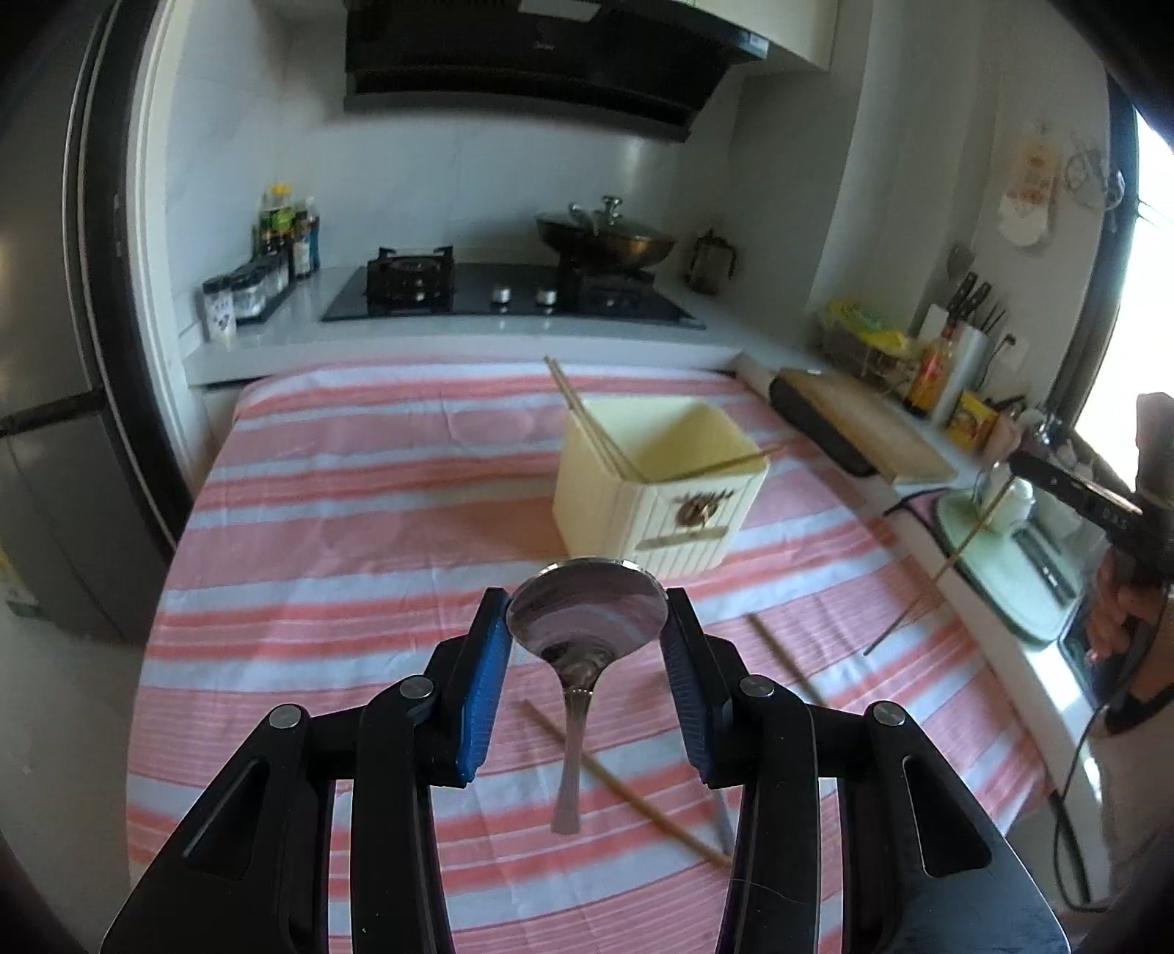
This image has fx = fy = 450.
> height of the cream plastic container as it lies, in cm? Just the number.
12.1
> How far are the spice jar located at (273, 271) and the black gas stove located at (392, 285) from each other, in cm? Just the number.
27.5
